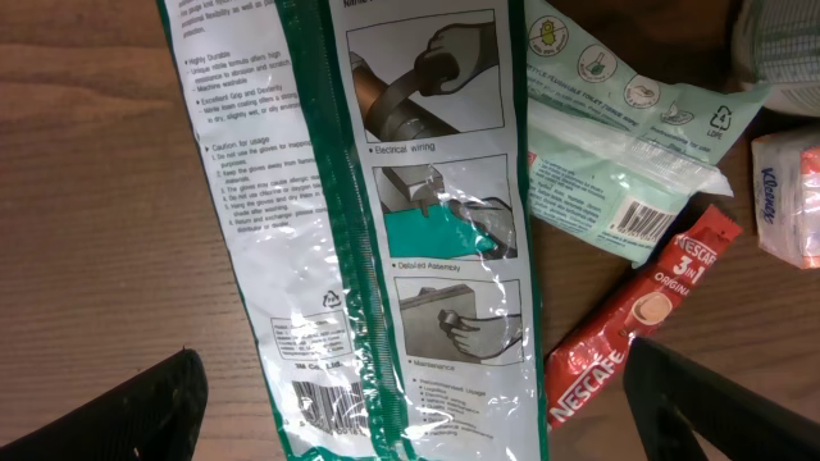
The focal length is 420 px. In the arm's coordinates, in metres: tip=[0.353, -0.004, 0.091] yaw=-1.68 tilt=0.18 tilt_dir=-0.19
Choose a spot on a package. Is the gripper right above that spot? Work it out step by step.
Package: pixel (372, 219)
Spot straight below the gripper: (404, 267)
Offset right in the picture ~ -0.013 m
Offset up in the picture ~ 0.020 m
Picture right, in the arm's axes = (cos(yaw), sin(yaw)) = (cos(-1.68), sin(-1.68)) = (-0.109, -0.994)
Picture up, in the arm's axes = (-sin(yaw), cos(yaw)) = (0.994, -0.109)
Move = offset right * picture right + offset up * picture up = -0.013 * (-0.109, -0.994) + 0.020 * (0.994, -0.109) = (0.021, 0.011) m
Target = tip + move = (0.353, -0.004) + (0.021, 0.011) = (0.374, 0.007) m
Distance to move = sqrt(0.021**2 + 0.011**2) = 0.024 m
Lined up (within 0.02 m)? 0.024 >= 0.02, so no
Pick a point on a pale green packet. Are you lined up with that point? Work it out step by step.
Pale green packet: pixel (629, 153)
Spot straight below the gripper: (404, 267)
Offset right in the picture ~ 0.084 m
Offset up in the picture ~ 0.046 m
Picture right, in the arm's axes = (cos(yaw), sin(yaw)) = (cos(-1.68), sin(-1.68)) = (-0.109, -0.994)
Picture up, in the arm's axes = (-sin(yaw), cos(yaw)) = (0.994, -0.109)
Move = offset right * picture right + offset up * picture up = 0.084 * (-0.109, -0.994) + 0.046 * (0.994, -0.109) = (0.037, -0.089) m
Target = tip + move = (0.353, -0.004) + (0.037, -0.089) = (0.390, -0.093) m
Distance to move = sqrt(0.037**2 + (-0.089)**2) = 0.096 m
Lined up (within 0.02 m)? 0.096 >= 0.02, so no
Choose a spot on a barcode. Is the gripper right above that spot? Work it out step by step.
Barcode: pixel (331, 409)
Spot straight below the gripper: (404, 267)
Offset right in the picture ~ -0.036 m
Offset up in the picture ~ -0.078 m
Picture right, in the arm's axes = (cos(yaw), sin(yaw)) = (cos(-1.68), sin(-1.68)) = (-0.109, -0.994)
Picture up, in the arm's axes = (-sin(yaw), cos(yaw)) = (0.994, -0.109)
Move = offset right * picture right + offset up * picture up = -0.036 * (-0.109, -0.994) + (-0.078) * (0.994, -0.109) = (-0.074, 0.044) m
Target = tip + move = (0.353, -0.004) + (-0.074, 0.044) = (0.279, 0.040) m
Distance to move = sqrt((-0.074)**2 + 0.044**2) = 0.086 m
Lined up (within 0.02 m)? 0.086 >= 0.02, so no
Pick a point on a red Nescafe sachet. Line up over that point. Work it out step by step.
Red Nescafe sachet: pixel (641, 325)
Spot straight below the gripper: (404, 267)
Offset right in the picture ~ 0.109 m
Offset up in the picture ~ -0.033 m
Picture right, in the arm's axes = (cos(yaw), sin(yaw)) = (cos(-1.68), sin(-1.68)) = (-0.109, -0.994)
Picture up, in the arm's axes = (-sin(yaw), cos(yaw)) = (0.994, -0.109)
Move = offset right * picture right + offset up * picture up = 0.109 * (-0.109, -0.994) + (-0.033) * (0.994, -0.109) = (-0.045, -0.105) m
Target = tip + move = (0.353, -0.004) + (-0.045, -0.105) = (0.308, -0.109) m
Distance to move = sqrt((-0.045)**2 + (-0.105)**2) = 0.114 m
Lined up before moving (within 0.02 m)? 0.114 >= 0.02, so no
